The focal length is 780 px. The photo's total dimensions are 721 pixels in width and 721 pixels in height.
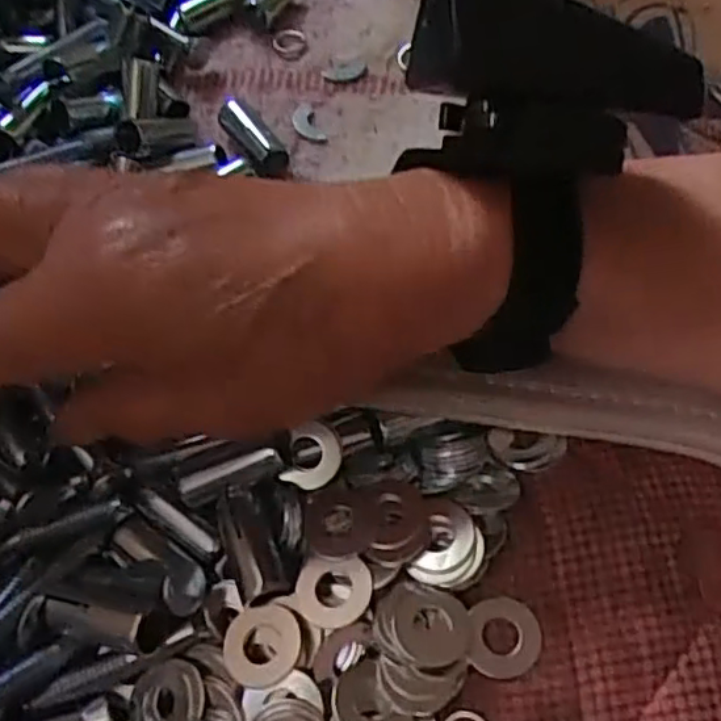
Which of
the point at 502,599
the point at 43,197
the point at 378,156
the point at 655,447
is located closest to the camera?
the point at 43,197

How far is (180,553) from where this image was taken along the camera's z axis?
9.25 inches

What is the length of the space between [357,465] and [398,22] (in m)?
0.199

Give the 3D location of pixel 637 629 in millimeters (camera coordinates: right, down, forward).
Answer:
(76, 73, 211)

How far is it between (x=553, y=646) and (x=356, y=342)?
10.2cm

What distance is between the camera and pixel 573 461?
23.7 cm

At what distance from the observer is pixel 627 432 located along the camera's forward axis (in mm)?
240

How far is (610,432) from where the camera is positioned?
0.787ft

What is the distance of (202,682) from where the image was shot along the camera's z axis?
0.210 meters

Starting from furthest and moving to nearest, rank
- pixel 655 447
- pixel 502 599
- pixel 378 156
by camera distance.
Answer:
pixel 378 156 → pixel 655 447 → pixel 502 599

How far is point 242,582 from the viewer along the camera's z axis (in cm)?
21.9

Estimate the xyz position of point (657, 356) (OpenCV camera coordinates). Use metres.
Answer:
(0.088, -0.001, 0.231)

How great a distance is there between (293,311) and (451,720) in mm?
117

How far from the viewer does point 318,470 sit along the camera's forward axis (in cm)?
23.8

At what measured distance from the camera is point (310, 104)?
1.035 feet

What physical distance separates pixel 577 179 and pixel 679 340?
67 millimetres

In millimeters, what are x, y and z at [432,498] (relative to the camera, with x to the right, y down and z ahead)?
(21, 41, 229)

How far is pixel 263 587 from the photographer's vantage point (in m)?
0.214

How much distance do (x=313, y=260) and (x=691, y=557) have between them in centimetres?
14.0

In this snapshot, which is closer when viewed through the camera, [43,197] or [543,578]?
[43,197]

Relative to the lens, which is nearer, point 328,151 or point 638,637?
point 638,637

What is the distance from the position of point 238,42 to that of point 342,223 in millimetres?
186
